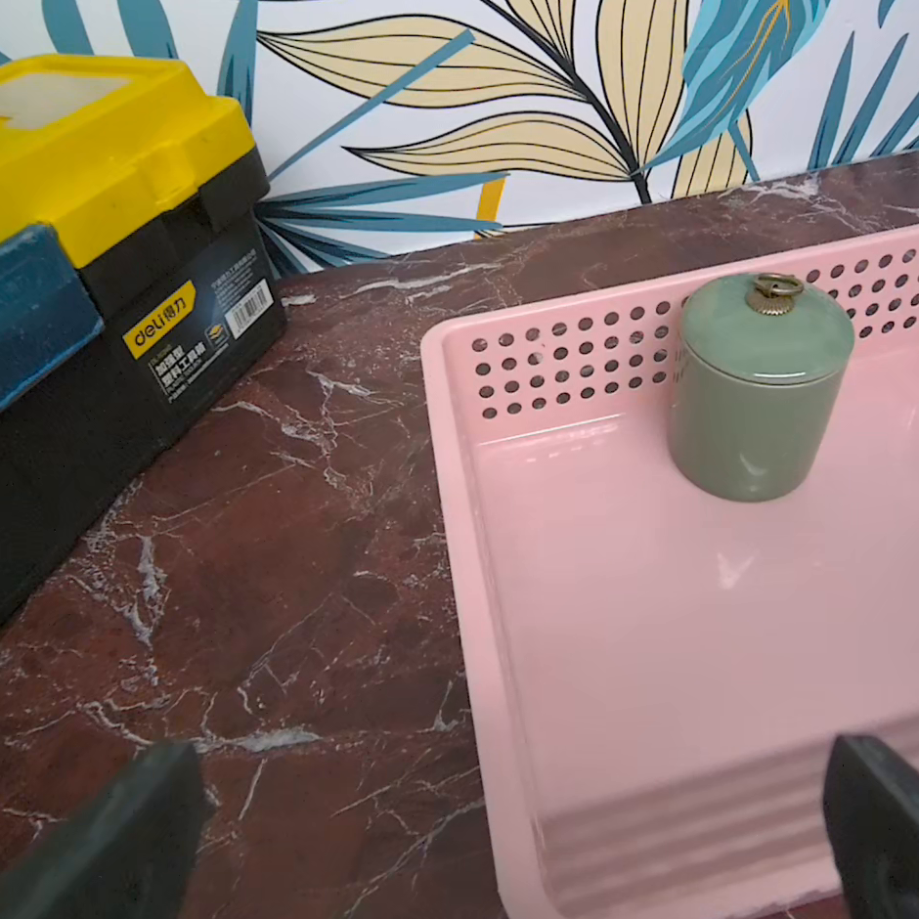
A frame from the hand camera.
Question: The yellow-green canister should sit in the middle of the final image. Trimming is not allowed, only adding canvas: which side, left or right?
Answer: right

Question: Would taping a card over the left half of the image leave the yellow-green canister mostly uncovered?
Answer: yes

